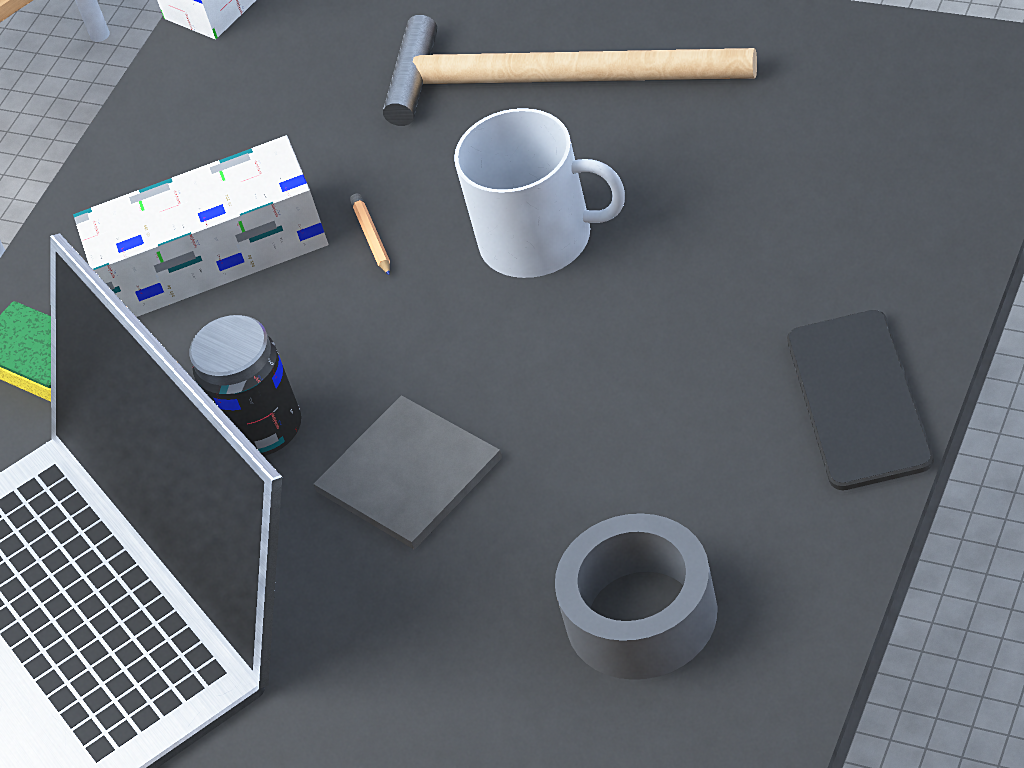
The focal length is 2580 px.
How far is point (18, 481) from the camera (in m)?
2.00
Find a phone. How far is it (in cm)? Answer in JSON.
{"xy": [859, 400], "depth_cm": 190.1}
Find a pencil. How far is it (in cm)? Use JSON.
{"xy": [370, 232], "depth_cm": 210.6}
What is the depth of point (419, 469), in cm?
193.3
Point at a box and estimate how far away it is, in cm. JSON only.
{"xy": [203, 228], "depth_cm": 206.2}
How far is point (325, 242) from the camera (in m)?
2.11
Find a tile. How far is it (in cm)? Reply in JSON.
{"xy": [408, 471], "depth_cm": 193.4}
